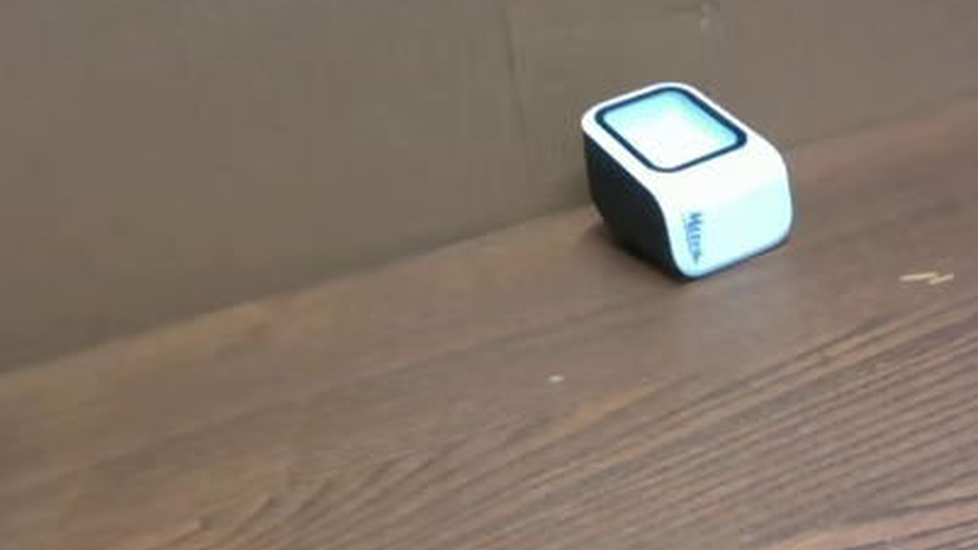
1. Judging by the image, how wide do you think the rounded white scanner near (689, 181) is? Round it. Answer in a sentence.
Side to side, the width of the rounded white scanner near (689, 181) is about 5 inches.
